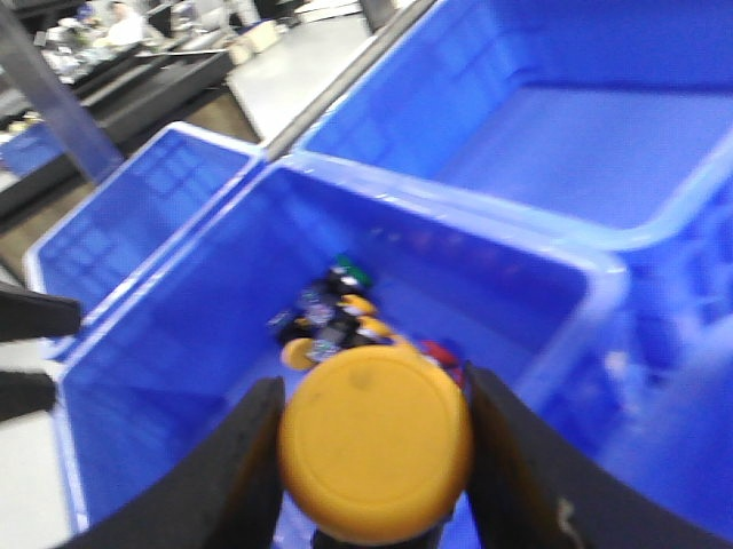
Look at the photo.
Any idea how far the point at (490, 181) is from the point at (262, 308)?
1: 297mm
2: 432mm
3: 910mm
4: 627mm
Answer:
1
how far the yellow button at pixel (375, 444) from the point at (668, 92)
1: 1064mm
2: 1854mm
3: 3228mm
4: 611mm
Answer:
4
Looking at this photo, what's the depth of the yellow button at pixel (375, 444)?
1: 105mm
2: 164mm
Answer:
1
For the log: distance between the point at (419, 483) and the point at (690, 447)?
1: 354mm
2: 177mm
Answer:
2
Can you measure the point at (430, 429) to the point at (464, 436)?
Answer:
6mm
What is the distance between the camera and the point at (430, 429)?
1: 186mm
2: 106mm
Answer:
2
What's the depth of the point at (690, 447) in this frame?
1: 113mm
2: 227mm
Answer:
2
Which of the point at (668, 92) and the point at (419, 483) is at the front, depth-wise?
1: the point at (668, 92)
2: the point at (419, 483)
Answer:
2
